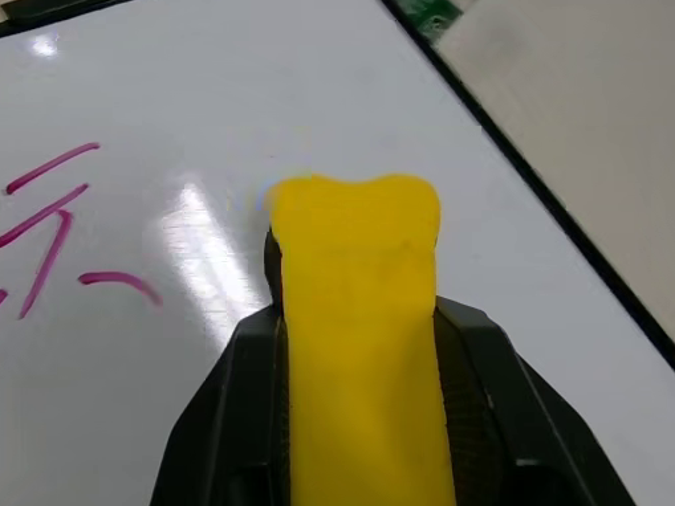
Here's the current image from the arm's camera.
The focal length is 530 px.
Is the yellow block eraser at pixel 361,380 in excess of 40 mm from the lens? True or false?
True.
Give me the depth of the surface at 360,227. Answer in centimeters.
It's roughly 9.7 cm from the lens.
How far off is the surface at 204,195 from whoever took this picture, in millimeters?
Roughly 118 mm from the viewpoint.
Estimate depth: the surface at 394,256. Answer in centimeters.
Looks like 9.6 cm.
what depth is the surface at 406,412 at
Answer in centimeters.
It's about 8.3 cm away.
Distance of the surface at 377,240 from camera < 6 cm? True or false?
False.
